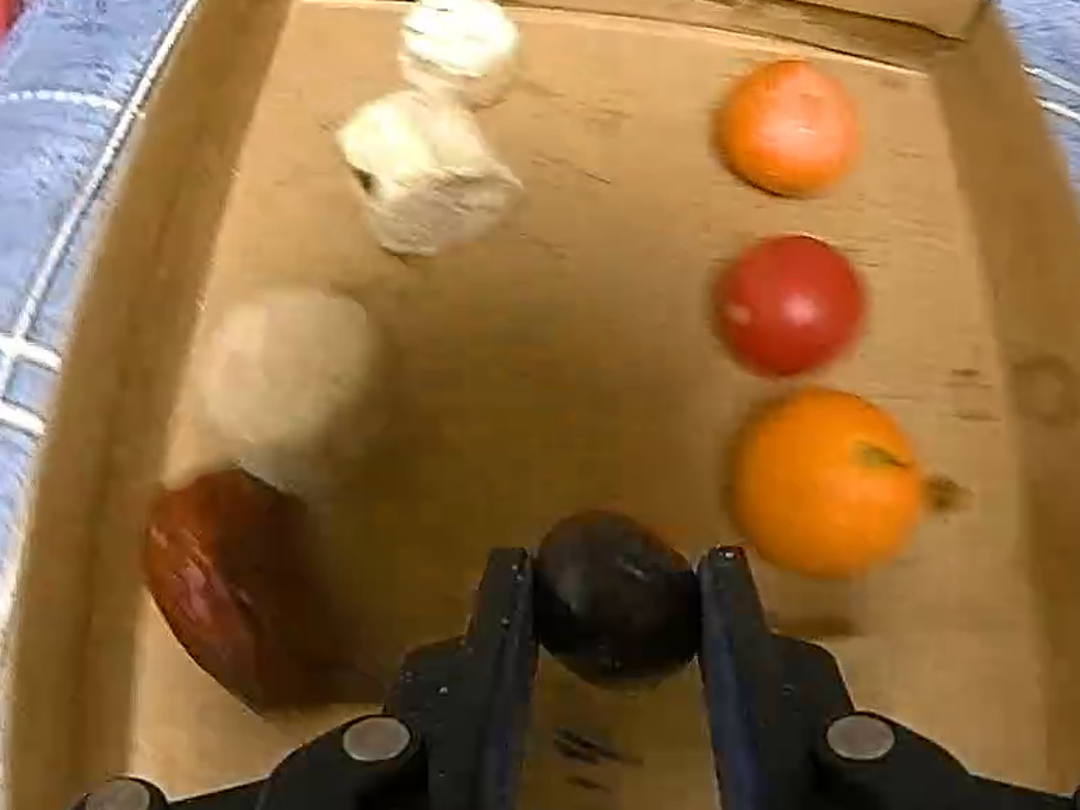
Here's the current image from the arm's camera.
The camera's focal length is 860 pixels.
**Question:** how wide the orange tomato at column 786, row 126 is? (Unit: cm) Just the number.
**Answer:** 3.6

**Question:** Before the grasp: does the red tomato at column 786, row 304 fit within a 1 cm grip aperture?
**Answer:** No

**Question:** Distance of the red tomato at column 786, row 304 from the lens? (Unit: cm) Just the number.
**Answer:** 16.8

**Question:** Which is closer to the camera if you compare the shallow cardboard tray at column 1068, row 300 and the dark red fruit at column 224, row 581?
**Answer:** dark red fruit

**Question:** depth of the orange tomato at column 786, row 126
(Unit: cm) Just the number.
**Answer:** 19.3

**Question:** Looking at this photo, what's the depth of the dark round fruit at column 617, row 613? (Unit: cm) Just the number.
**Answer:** 11.1

